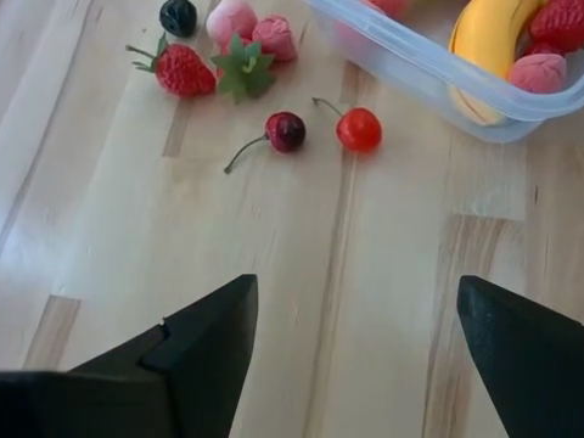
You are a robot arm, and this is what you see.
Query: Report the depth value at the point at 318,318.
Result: Around 20.5 cm
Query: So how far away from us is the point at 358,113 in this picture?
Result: Around 21.6 cm
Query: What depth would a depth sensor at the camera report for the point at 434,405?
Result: Around 18.0 cm
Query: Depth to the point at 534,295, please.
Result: Around 18.6 cm
